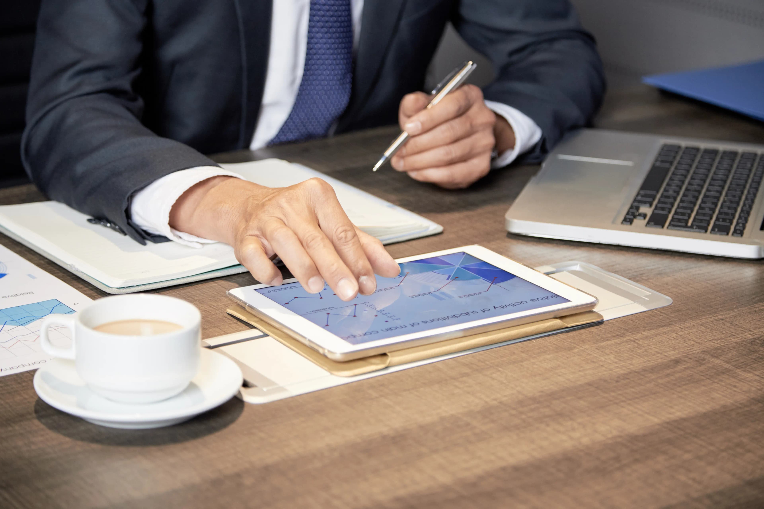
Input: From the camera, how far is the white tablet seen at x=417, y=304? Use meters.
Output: 0.909
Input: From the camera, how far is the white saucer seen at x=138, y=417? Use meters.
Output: 0.745
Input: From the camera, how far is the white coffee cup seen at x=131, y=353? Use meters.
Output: 0.733
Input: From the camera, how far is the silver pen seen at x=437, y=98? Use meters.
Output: 1.244
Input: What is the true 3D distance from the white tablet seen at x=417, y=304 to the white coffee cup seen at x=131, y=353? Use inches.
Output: 9.8
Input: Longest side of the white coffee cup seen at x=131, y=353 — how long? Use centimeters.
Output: 9.5
